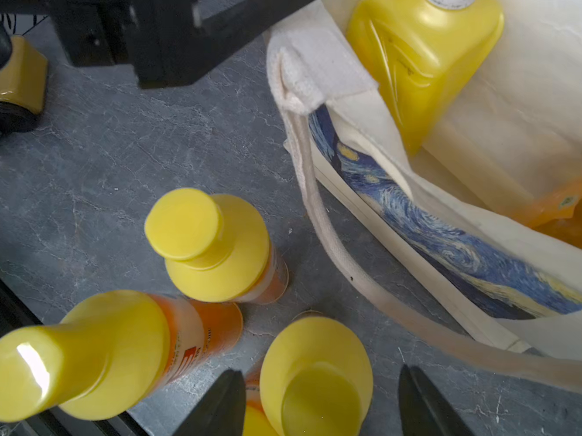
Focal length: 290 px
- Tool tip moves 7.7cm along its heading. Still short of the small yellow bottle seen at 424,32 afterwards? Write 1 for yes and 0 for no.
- 1
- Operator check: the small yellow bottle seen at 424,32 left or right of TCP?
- Looks like right.
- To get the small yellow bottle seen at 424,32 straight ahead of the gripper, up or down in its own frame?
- You'd move up.
